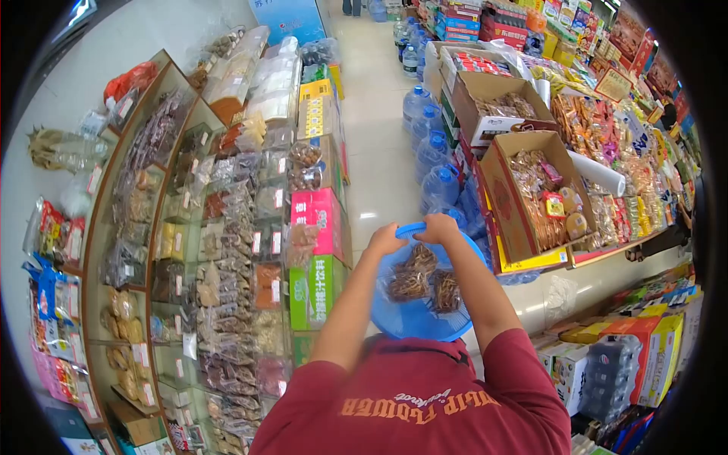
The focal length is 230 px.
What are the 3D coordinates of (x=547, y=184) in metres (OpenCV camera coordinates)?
(0.828, -0.208, 0.731)

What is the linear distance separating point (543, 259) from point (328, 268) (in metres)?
0.97

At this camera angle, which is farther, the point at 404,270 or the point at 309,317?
the point at 309,317

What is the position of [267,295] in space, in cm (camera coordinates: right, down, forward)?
(-36.6, 26.0, 90.6)

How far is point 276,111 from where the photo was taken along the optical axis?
126.0cm

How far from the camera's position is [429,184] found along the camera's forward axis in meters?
1.33

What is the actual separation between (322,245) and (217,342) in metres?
0.63

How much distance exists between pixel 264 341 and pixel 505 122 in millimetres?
1355

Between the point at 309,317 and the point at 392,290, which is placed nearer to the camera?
the point at 392,290

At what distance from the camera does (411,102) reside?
157.4 cm

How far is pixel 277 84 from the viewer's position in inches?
53.89

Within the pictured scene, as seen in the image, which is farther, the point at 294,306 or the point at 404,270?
the point at 294,306

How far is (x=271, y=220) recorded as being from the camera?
1.03 metres

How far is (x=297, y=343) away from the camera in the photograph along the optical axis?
92.5cm

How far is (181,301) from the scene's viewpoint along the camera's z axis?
818 mm

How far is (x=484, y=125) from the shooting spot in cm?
73.7

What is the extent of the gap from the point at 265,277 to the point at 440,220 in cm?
74.2

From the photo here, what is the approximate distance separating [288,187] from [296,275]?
408mm

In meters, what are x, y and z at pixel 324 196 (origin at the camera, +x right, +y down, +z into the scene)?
(-0.141, -0.170, 1.061)

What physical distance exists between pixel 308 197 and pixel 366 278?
0.65 m

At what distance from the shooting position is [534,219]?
711mm
